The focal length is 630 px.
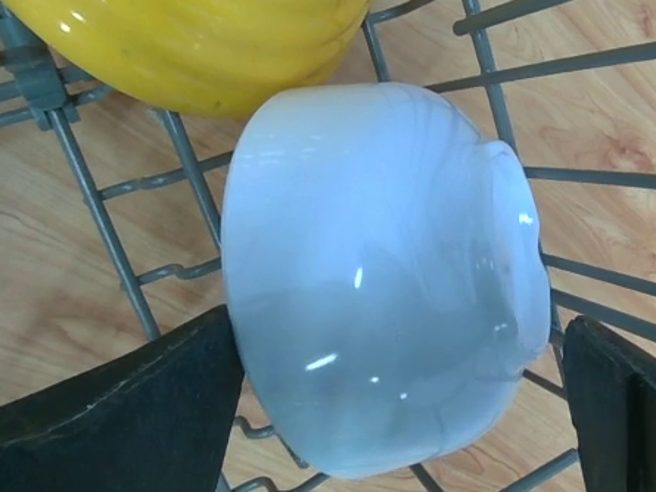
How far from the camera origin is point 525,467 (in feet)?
1.051

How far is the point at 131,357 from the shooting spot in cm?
11.8

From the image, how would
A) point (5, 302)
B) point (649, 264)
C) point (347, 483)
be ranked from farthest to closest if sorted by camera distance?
1. point (649, 264)
2. point (347, 483)
3. point (5, 302)

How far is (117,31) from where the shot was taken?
14.3cm

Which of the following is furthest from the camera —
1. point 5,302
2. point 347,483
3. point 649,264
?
point 649,264

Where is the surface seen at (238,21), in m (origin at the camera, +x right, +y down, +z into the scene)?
(-0.020, -0.052, 0.150)

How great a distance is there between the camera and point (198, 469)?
12.5cm

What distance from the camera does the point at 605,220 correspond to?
31.1 cm

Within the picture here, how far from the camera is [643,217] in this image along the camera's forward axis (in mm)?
318

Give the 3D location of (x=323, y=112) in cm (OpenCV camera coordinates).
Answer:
(0.0, -3.1, 14.7)

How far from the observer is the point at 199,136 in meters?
0.248

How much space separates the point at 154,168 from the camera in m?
0.246

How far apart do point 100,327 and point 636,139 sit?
0.264 meters

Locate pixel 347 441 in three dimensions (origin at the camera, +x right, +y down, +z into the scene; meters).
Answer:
(0.005, 0.043, 0.141)

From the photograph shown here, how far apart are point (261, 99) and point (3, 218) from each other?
116mm

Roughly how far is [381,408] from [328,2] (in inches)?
3.95

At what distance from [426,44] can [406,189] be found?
0.152 m

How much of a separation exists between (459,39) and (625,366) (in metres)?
0.207

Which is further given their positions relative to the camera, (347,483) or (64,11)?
(347,483)

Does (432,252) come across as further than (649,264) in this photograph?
No

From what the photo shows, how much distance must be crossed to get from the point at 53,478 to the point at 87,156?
0.576 feet

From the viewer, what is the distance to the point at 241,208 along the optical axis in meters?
0.139

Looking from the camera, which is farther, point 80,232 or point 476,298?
point 80,232
